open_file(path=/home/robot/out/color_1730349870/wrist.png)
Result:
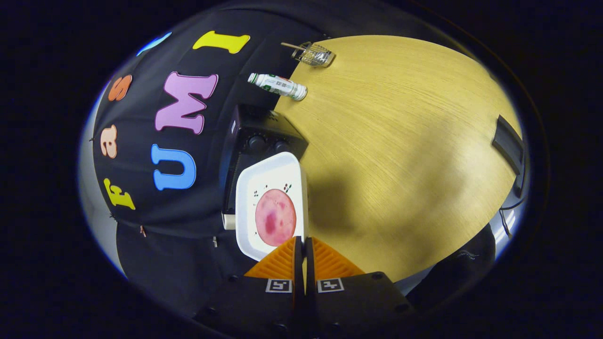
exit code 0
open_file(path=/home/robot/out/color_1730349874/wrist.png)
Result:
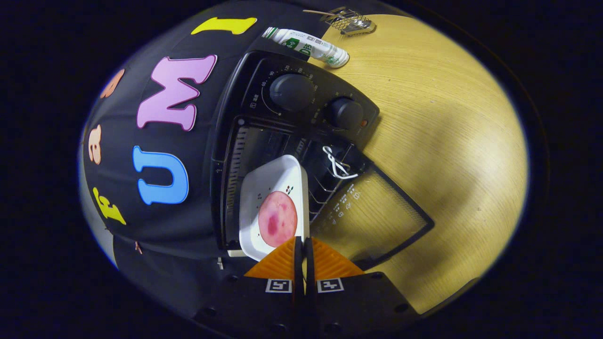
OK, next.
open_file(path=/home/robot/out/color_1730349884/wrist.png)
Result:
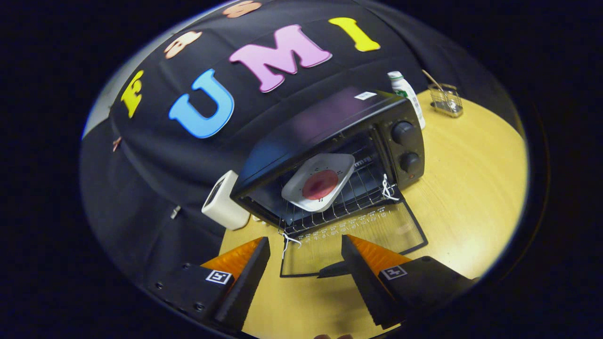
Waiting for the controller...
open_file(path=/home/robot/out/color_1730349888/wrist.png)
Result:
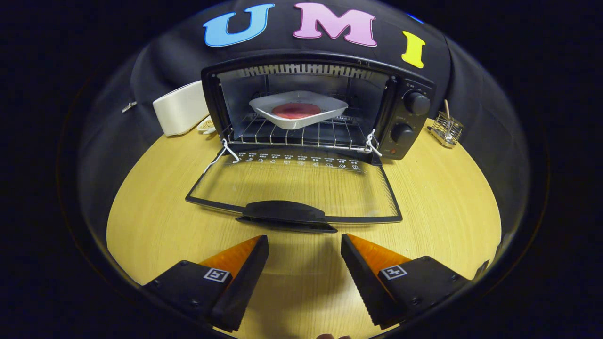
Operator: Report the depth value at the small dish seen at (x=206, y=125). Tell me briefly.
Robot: Around 32.6 cm.
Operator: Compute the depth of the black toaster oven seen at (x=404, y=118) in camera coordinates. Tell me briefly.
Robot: Somewhere near 17.8 cm.
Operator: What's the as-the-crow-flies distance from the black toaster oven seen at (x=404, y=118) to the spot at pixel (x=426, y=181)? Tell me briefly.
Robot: Somewhere around 15.6 cm.
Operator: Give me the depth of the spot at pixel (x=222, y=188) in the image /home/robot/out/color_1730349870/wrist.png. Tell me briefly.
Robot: Maybe 42.2 cm.
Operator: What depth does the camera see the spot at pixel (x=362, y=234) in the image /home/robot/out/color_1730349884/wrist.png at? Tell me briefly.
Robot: Approximately 26.0 cm.
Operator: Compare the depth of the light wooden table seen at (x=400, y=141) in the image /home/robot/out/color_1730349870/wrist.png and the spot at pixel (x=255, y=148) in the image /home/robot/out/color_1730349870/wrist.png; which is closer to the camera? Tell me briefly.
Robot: The light wooden table seen at (x=400, y=141) in the image /home/robot/out/color_1730349870/wrist.png, I think.
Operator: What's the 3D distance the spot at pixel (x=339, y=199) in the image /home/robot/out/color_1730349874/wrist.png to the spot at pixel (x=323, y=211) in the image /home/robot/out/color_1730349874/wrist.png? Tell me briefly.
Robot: approx 5.3 cm
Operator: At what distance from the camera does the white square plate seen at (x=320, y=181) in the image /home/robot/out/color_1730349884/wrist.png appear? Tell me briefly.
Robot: Its depth is about 29.5 cm.
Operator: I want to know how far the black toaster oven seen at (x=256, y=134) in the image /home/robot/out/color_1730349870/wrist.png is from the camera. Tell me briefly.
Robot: The camera is 31.8 cm from the black toaster oven seen at (x=256, y=134) in the image /home/robot/out/color_1730349870/wrist.png.
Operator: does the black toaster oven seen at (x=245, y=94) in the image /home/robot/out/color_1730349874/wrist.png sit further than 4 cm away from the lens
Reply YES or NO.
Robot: YES.
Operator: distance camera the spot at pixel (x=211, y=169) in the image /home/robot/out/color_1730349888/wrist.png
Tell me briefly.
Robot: The depth is 24.6 cm.
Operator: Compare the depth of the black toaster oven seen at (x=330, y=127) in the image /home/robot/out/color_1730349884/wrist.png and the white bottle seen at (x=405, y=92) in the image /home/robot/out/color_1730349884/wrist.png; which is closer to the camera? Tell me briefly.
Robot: It looks like the black toaster oven is nearer.
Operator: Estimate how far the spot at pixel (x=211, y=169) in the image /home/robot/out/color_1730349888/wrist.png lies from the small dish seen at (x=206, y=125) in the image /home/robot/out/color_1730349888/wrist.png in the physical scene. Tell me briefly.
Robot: That's roughly 18.2 cm.
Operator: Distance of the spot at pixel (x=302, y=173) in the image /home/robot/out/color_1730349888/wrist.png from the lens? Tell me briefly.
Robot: Roughly 25.0 cm.
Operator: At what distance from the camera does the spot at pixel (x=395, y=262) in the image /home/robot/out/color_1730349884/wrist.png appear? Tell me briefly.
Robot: The depth is 7.8 cm.
